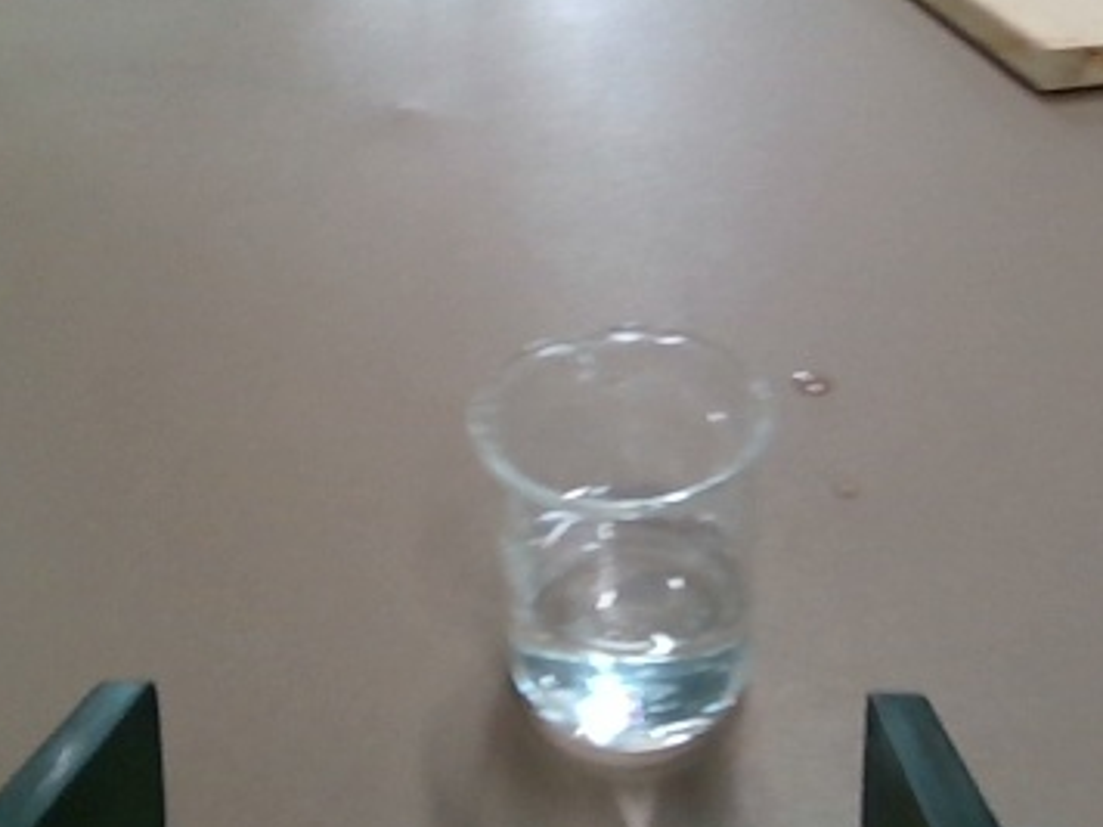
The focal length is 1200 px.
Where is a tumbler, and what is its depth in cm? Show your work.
Pixel: (621, 543)
Endpoints: (622, 332), (622, 760)
Apparent span = 760 - 332 = 428 px
Physical span ~ 7.5 cm
Distance = focal length * physical span / apparent span = 1200 * 7.5 / 428 = 21.0 cm
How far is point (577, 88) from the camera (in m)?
0.462
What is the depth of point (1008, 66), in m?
0.463
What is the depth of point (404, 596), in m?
0.243
